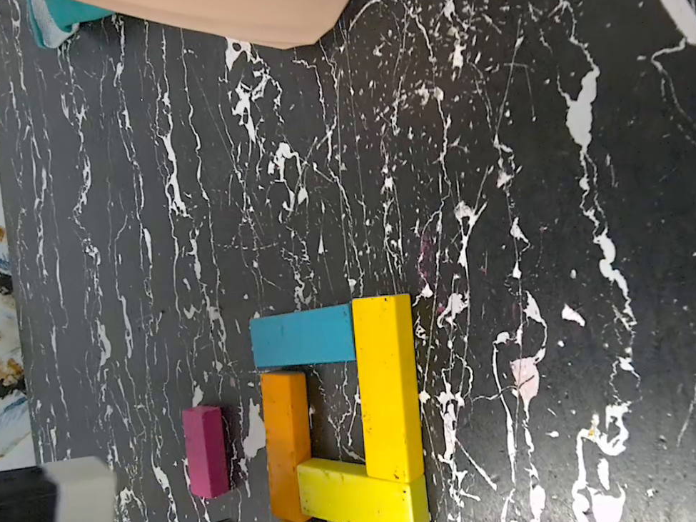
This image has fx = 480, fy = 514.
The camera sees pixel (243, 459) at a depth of 37.0 cm.
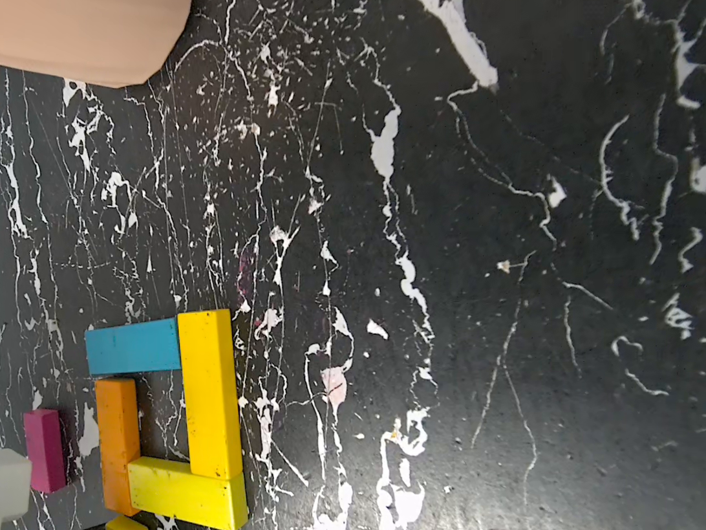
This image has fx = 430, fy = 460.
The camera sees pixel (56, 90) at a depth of 30.9 cm.
